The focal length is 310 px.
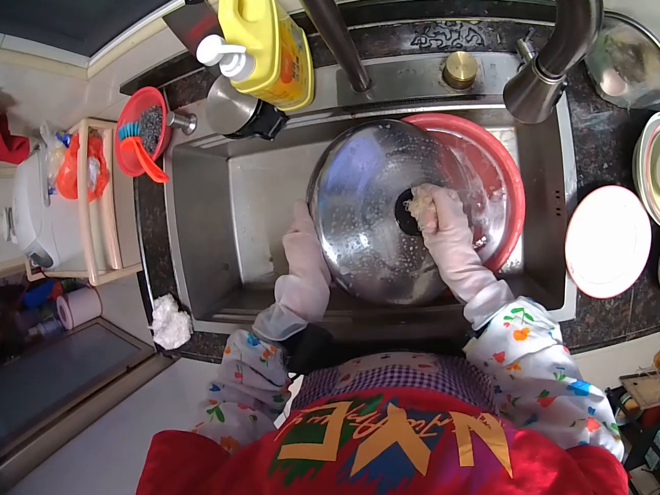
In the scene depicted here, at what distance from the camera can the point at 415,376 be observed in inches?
13.78

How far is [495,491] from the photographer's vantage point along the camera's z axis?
143mm

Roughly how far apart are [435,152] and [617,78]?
335 mm

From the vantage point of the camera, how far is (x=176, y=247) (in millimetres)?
590

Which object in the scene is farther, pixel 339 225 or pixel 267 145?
pixel 267 145

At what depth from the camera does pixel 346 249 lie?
44.4 centimetres

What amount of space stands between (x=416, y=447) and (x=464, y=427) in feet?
0.135

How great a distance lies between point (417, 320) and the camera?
1.600ft

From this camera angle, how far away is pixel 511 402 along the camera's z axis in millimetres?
305

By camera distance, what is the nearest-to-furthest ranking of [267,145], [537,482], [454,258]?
1. [537,482]
2. [454,258]
3. [267,145]

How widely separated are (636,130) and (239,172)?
851 mm

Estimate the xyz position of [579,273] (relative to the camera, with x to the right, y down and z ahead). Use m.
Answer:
(0.375, 0.046, 0.366)

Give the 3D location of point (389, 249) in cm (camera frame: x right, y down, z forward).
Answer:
(8.8, 0.3, 45.8)

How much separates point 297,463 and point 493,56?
557 millimetres

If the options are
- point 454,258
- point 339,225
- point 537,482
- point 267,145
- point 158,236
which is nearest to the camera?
point 537,482

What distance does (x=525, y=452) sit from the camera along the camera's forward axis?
16.6 centimetres

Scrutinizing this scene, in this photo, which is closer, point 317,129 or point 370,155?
point 370,155

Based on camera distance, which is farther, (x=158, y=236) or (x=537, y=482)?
(x=158, y=236)

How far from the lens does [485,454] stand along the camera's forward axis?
0.559ft

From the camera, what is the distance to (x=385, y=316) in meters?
0.506

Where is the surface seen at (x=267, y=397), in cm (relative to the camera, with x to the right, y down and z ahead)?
(-9.0, 19.3, 37.1)

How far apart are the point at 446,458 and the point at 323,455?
8.7 cm

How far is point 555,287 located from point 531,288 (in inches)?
4.13
